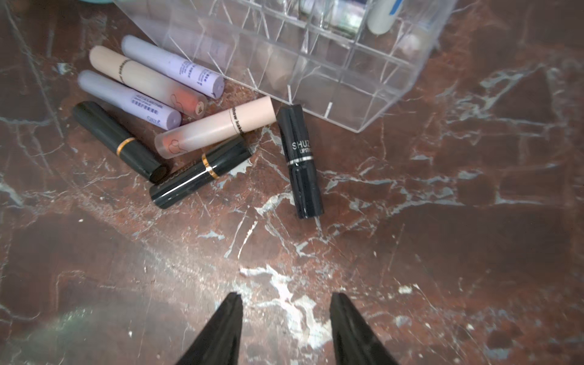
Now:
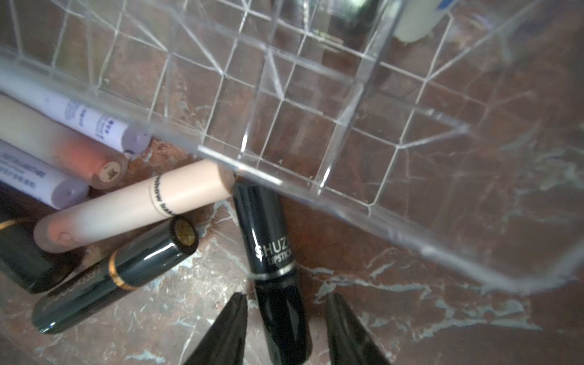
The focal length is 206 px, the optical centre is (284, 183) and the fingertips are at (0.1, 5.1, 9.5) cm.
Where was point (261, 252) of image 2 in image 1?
[295, 146]
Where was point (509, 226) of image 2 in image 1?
[443, 142]
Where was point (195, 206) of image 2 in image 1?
[255, 126]
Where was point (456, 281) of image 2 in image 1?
[412, 176]
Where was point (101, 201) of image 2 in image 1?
[198, 122]
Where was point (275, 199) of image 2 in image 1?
[303, 116]
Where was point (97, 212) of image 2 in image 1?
[197, 128]
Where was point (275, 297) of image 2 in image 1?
[302, 173]
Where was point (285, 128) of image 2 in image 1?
[305, 87]
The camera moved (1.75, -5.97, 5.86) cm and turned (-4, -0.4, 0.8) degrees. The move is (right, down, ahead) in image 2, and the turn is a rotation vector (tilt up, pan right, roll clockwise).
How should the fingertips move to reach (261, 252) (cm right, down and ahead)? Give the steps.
Match in image 1: (295, 146)
Lens distortion: small
With the camera's turn undone = (295, 146) rotated by (4, 0.4, -0.8) degrees = (296, 131)
Parallax in y = 131 - 252 = -121 px
Pixels from centre = 131 - 183 = -52 px
Depth = (focal length * move down - pixels from centre * move ahead) / parallax = (206 * (-5.97) - (-52) * 5.86) / (-121) = (-1229.82 - (-304.72)) / (-121) = -925.1 / (-121) = 7.6 cm
Right of the camera ≈ -0.9 cm
Down from the camera ≈ 2.4 cm
From the fingertips = (right, down, depth) - fingertips = (-0.9, 2.4, 7.6) - (0.1, 5.1, 9.5) = (-1.0, -2.7, -1.9) cm
Between the fingers? no
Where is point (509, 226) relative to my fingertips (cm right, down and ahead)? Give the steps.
Match in image 1: (443, 142)
Lens distortion: small
With the camera's turn undone = (443, 142) rotated by (4, 0.4, -0.8) degrees = (447, 124)
Parallax in y = 124 - 226 = -102 px
Pixels from centre = 124 - 183 = -59 px
Depth = (focal length * move down - pixels from centre * move ahead) / parallax = (206 * (-5.97) - (-59) * 5.86) / (-102) = (-1229.82 - (-345.74)) / (-102) = -884.08 / (-102) = 8.7 cm
Right of the camera = (x - centre x) * depth / focal length = (509 - 284) * 8.7 / 206 = 9.5 cm
Down from the camera = (y - centre y) * depth / focal length = (226 - 183) * 8.7 / 206 = 1.8 cm
From the fingertips = (right, down, depth) - fingertips = (9.5, 1.8, 8.7) - (0.1, 5.1, 9.5) = (9.4, -3.3, -0.8) cm
Between the fingers? no
